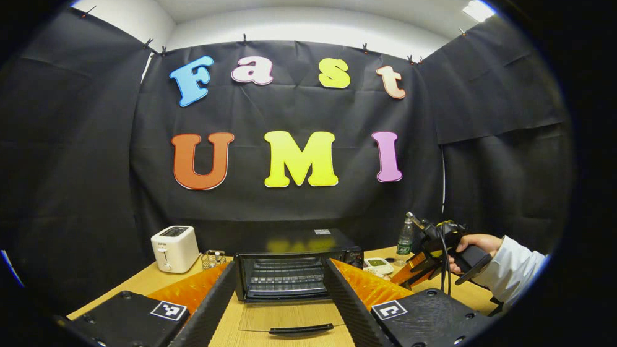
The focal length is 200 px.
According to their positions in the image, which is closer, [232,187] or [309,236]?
[309,236]

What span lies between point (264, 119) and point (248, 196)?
0.401 meters

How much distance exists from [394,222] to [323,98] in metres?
0.798

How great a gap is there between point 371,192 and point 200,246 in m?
0.859

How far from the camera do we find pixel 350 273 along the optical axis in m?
0.119

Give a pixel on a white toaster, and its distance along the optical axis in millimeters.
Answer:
(173, 248), 488 millimeters

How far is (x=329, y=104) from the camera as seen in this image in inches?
36.02

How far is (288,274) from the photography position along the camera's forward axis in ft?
1.809

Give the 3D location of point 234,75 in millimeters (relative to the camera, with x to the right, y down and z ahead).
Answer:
(-361, -580, 845)

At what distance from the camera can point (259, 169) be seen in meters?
0.837

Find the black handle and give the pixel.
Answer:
(301, 329)

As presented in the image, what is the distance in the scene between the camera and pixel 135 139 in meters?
0.702

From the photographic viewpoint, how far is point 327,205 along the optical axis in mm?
874

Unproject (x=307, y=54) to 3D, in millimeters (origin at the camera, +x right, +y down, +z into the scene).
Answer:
(22, -746, 912)

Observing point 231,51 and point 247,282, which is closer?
point 247,282

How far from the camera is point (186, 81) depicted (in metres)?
0.793

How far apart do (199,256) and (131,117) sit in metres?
0.845

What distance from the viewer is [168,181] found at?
746 millimetres

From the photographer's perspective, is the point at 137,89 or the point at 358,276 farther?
the point at 137,89
